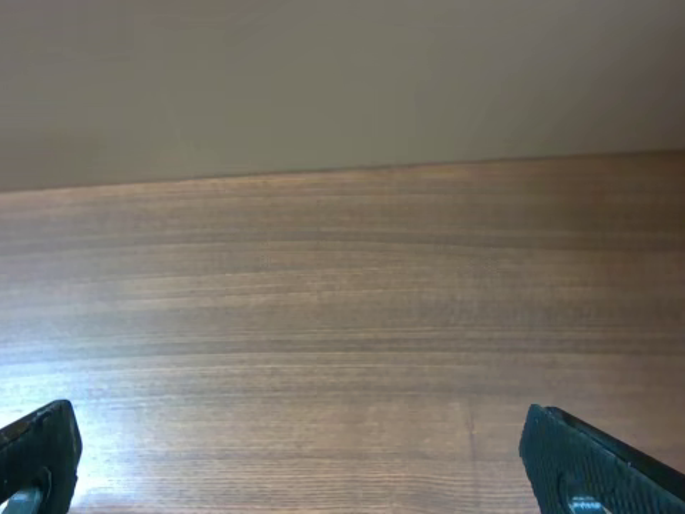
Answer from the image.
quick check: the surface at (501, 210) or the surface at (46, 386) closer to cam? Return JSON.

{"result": "surface at (46, 386)"}

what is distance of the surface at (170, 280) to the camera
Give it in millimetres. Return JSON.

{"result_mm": 507}

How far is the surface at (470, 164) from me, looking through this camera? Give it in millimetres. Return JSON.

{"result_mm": 587}

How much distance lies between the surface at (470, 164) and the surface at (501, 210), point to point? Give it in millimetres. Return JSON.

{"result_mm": 74}

